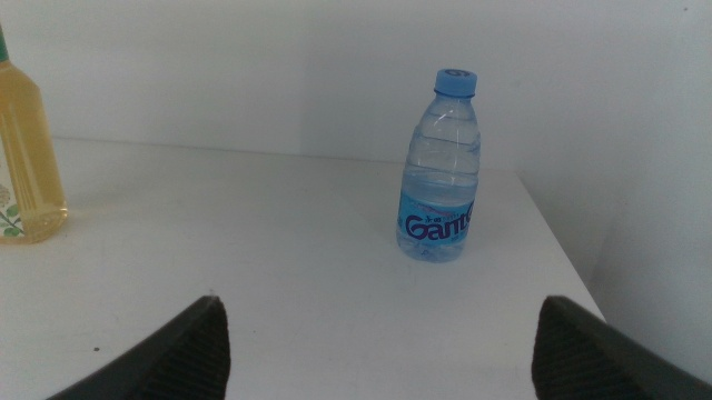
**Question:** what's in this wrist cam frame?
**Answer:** Two dark gripper fingers over a white table, with a clear blue-capped bottle toward the right and a bottle of yellow liquid cut off at the left edge.

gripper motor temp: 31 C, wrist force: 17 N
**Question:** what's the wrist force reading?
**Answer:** 17 N

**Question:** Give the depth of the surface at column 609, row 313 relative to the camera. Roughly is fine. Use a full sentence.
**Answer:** The camera depth at the surface at column 609, row 313 is 0.64 m.

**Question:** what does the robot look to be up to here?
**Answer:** It may be about to pick up a bottle, but the gripper isn't holding anything yet.

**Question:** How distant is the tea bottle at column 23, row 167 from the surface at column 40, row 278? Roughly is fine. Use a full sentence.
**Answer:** Measured point to point, the surface at column 40, row 278 and the tea bottle at column 23, row 167 are 0.09 m apart.

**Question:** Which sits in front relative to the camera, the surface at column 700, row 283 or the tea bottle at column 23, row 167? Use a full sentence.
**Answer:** Looking at the surface at column 700, row 283 and the tea bottle at column 23, row 167, the camera sits closer to the tea bottle at column 23, row 167.

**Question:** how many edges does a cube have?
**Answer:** 12 edges

